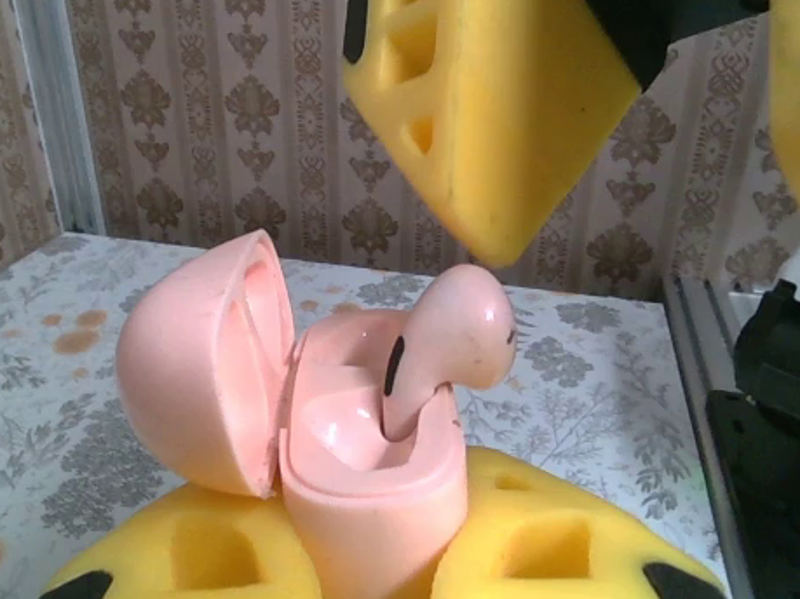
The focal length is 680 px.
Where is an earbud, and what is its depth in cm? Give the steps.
Position in the image: (455, 340)
Edges: (385, 377), (509, 305)
Apparent span = √((509 - 385)² + (377 - 305)²) = 143 px
Physical span ≈ 1.7 cm
Depth = focal length × physical span / apparent span = 680 × 1.7 / 143 = 8.1 cm
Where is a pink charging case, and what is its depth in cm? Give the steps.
Position in the image: (236, 406)
Edges: (171, 276), (444, 548)
Apparent span = √((444 - 171)² + (548 - 276)²) = 385 px
Physical span ≈ 4.1 cm
Depth = focal length × physical span / apparent span = 680 × 4.1 / 385 = 7.2 cm
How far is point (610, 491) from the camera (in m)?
0.456
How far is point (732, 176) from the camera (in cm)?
67.4
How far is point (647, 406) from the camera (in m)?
0.538
